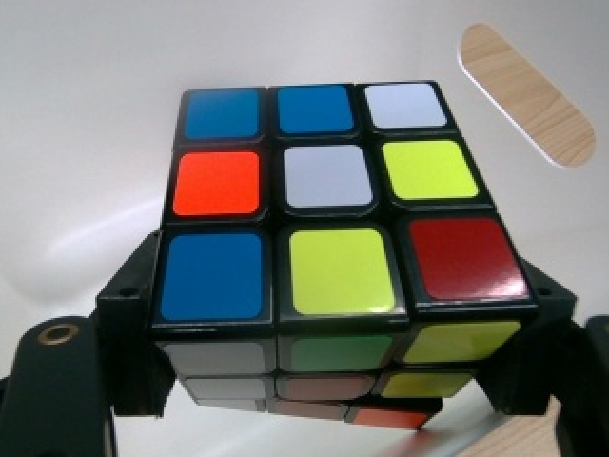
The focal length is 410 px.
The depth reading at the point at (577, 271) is 18.8cm.
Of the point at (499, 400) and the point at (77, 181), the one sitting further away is the point at (77, 181).
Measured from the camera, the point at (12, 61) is 15.0cm away.
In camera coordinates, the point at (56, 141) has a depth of 18.6cm.
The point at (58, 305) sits 21.8cm from the camera.
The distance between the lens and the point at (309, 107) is 9.2cm.
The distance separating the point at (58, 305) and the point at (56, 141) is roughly 9.2cm.
